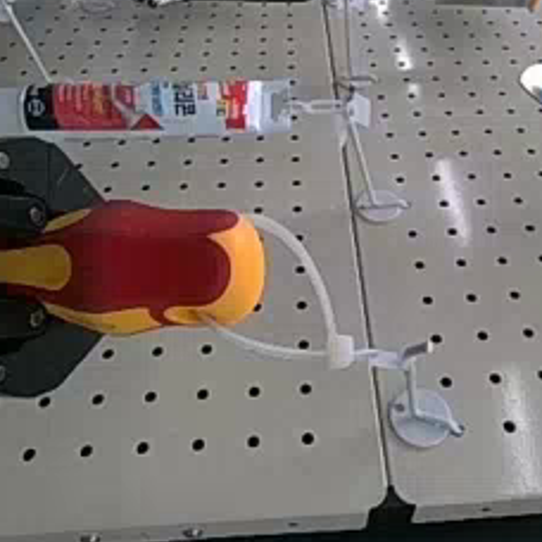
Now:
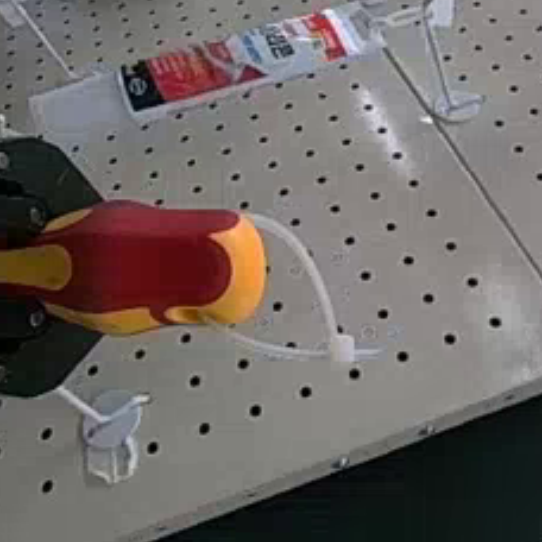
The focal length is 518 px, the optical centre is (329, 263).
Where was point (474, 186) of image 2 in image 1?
[357, 290]
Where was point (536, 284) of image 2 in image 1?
[370, 411]
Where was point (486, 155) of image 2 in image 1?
[384, 262]
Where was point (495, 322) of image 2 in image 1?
[308, 438]
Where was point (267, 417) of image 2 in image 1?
[39, 466]
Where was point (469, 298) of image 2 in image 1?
[296, 404]
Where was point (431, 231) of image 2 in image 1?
[292, 323]
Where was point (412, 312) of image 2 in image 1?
[233, 402]
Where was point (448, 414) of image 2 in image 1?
[214, 523]
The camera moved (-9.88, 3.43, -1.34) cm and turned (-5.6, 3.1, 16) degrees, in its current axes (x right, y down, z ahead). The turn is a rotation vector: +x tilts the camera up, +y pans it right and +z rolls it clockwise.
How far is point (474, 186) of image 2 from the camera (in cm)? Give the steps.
Same point in image 1: (357, 290)
Lens distortion: small
Without the rotation = (357, 290) rotated by (5.6, -3.1, -16) degrees = (329, 235)
Disparity in x = 329 - 474 = -145 px
Pixels from centre = 329 - 329 = 0 px
Depth = (focal length × move right - pixels from centre × move ahead) / disparity = (518 × (-9.88) - 0 × (-1.34)) / (-145) = (-5117.84 - 0) / (-145) = -5117.84 / (-145) = 35.3 cm
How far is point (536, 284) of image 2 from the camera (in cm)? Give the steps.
Same point in image 1: (370, 411)
Lens distortion: small
Without the rotation = (370, 411) rotated by (5.6, -3.1, -16) degrees = (373, 345)
Disparity in x = 373 - 536 = -163 px
Pixels from centre = 373 - 329 = 44 px
Depth = (focal length × move right - pixels from centre × move ahead) / disparity = (518 × (-9.88) - 44 × (-1.34)) / (-163) = (-5117.84 - (-58.96)) / (-163) = -5058.88 / (-163) = 31.0 cm
